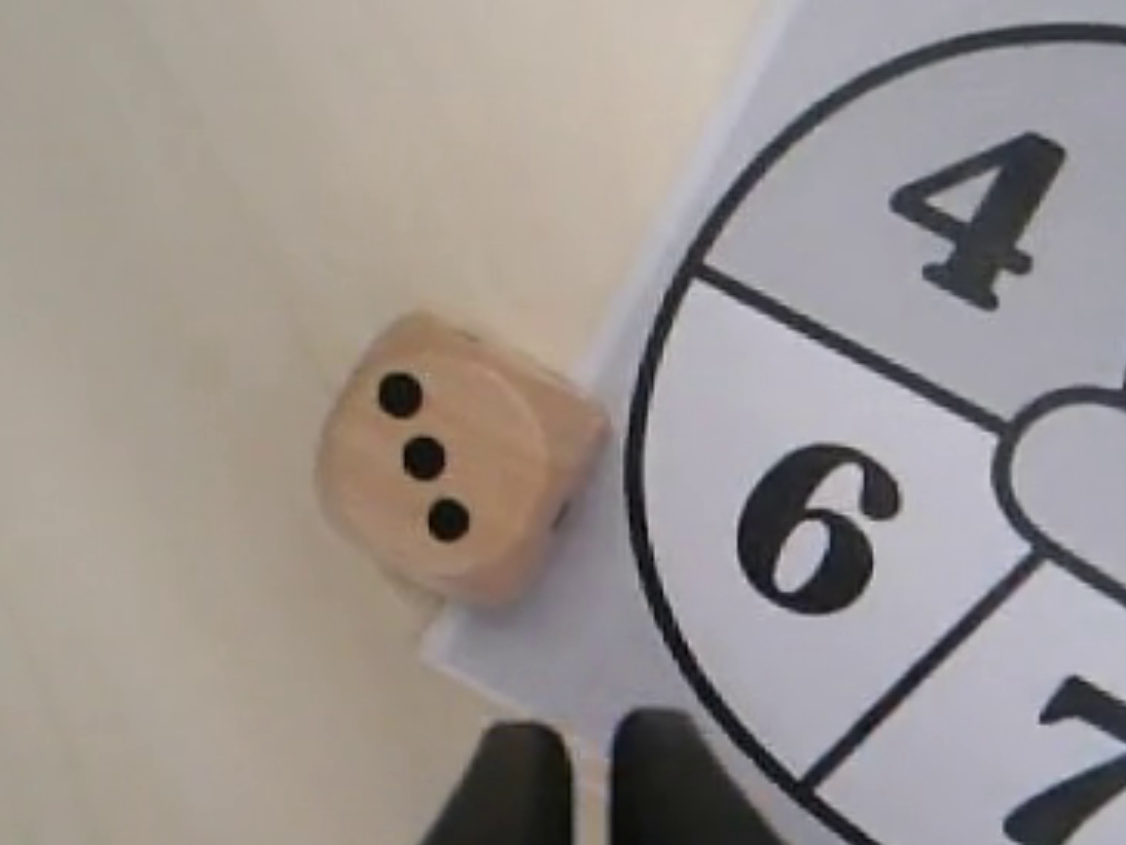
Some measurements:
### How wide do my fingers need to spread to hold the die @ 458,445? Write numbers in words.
three centimetres

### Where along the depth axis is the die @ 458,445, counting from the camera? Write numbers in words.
eighteen centimetres

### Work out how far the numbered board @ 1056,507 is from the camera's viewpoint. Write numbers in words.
twenty centimetres

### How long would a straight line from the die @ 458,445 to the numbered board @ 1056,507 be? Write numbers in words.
eight centimetres

